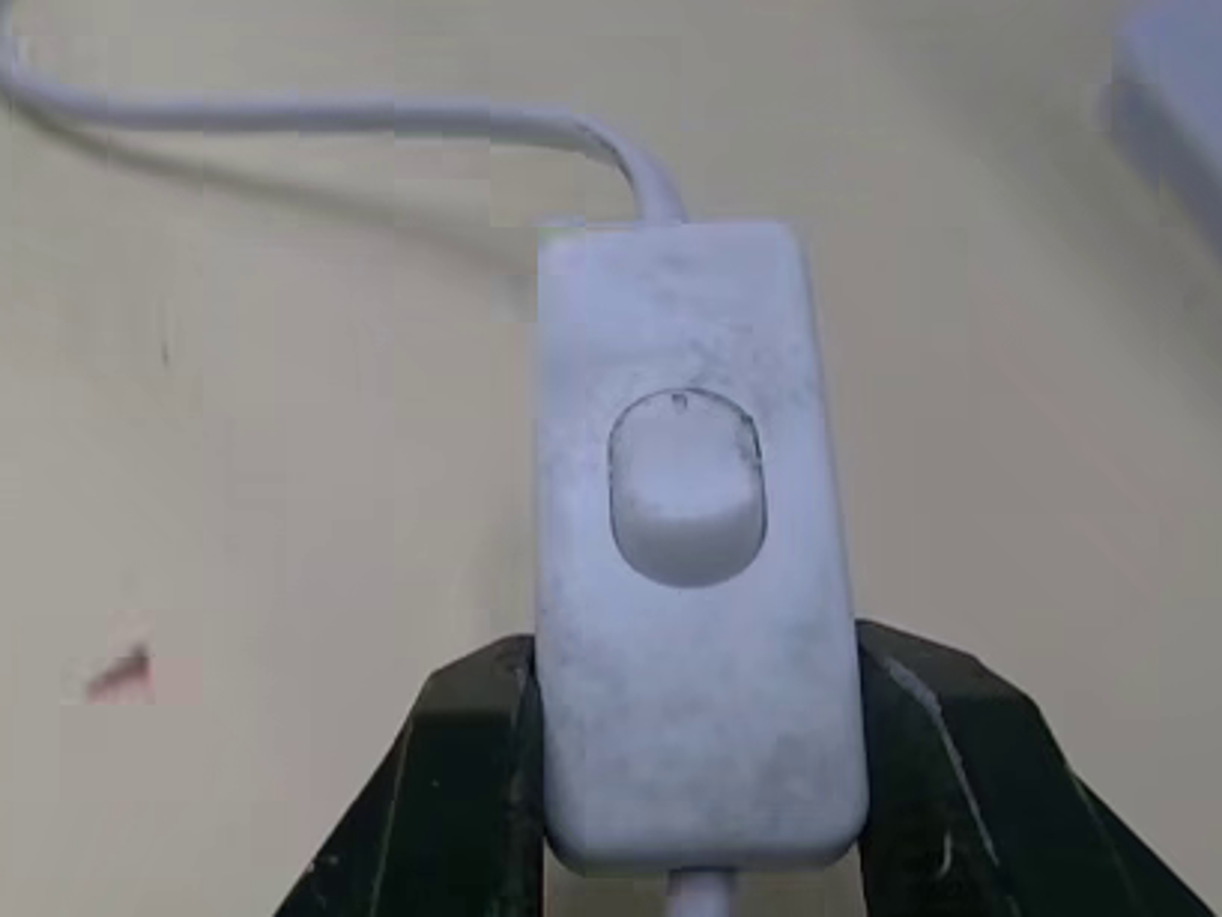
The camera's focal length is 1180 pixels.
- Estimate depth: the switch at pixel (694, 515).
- 3.4 in
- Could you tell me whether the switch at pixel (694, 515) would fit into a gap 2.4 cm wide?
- yes
